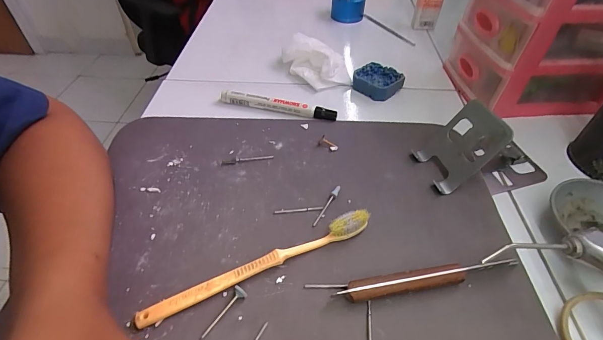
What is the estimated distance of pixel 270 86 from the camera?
45.0 centimetres

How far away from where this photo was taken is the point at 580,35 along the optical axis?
35.9 cm

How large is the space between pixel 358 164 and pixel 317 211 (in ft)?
0.250

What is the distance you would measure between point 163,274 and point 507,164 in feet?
1.126

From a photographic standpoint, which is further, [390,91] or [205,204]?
[390,91]

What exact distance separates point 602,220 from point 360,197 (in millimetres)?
212

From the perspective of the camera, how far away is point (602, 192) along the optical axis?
291mm

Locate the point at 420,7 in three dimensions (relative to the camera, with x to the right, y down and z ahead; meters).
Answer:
(0.196, -0.269, 0.540)

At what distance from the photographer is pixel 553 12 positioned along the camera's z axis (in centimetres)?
30.8

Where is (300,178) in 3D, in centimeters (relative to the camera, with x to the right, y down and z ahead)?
(0.0, 0.8, 32.4)

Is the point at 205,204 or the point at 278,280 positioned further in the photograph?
the point at 205,204

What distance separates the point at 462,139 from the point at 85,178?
1.056 ft

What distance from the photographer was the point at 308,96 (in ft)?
1.428

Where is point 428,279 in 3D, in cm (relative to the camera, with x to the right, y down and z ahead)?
(9.3, 7.9, 23.8)

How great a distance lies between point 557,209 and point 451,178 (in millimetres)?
92

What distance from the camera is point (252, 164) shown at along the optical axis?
0.337 meters

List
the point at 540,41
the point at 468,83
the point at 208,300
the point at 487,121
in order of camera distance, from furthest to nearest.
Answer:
1. the point at 468,83
2. the point at 540,41
3. the point at 487,121
4. the point at 208,300

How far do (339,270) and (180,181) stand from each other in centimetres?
17.5

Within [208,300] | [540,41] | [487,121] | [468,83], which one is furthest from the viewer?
[468,83]

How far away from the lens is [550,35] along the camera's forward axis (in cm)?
32.6

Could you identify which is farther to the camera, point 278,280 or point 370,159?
point 370,159

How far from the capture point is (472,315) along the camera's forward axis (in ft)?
0.773

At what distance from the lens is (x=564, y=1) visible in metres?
0.301
